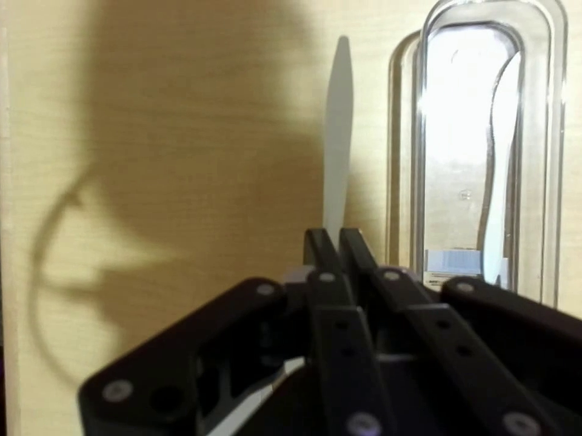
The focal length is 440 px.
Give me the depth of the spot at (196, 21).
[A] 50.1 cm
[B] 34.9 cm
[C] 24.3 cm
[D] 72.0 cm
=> [B] 34.9 cm
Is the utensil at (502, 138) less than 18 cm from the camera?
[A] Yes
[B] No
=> [B] No
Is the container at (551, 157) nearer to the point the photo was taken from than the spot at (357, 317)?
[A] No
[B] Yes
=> [A] No
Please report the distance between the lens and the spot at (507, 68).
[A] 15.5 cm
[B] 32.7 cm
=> [B] 32.7 cm
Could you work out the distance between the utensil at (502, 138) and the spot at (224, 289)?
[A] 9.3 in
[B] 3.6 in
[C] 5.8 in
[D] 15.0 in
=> [A] 9.3 in
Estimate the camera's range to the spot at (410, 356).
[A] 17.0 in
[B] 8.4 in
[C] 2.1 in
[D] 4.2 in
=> [D] 4.2 in
